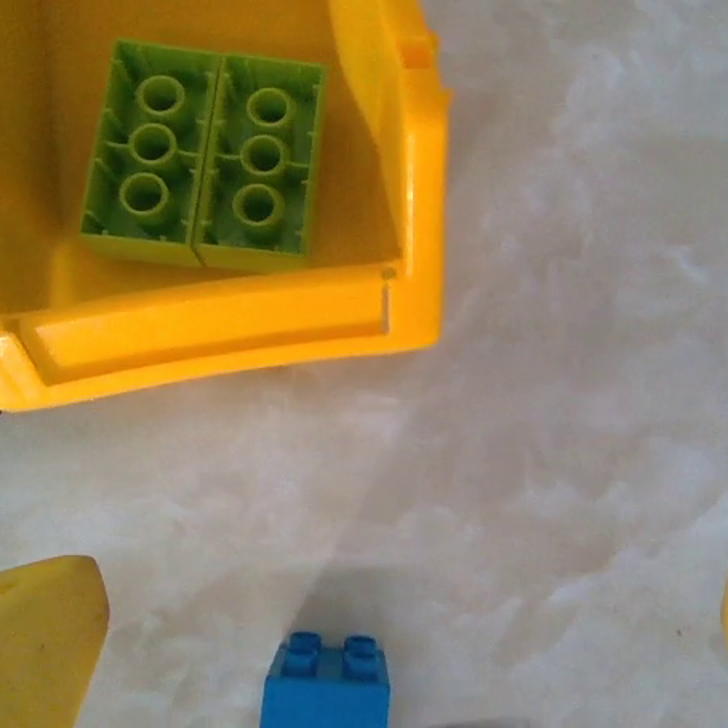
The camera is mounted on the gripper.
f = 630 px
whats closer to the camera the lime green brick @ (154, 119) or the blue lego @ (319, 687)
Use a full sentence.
Weighing the lime green brick @ (154, 119) against the blue lego @ (319, 687) for camera distance, the nearer is the blue lego.

